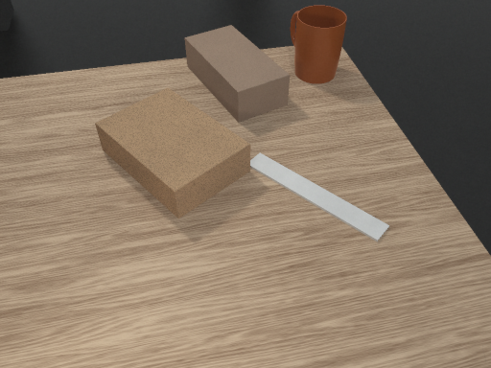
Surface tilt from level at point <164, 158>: 0 deg
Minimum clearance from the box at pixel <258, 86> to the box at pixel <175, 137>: 0.066 m
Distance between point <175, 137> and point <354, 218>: 0.271 m
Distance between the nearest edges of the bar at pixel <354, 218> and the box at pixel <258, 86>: 0.084 m
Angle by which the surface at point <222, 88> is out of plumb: 0 deg
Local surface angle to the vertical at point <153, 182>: 0 deg
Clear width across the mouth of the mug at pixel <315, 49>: 0.081 m
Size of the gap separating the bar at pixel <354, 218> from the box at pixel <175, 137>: 0.006 m
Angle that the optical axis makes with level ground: 46 deg
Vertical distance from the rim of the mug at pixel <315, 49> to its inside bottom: 0.108 m
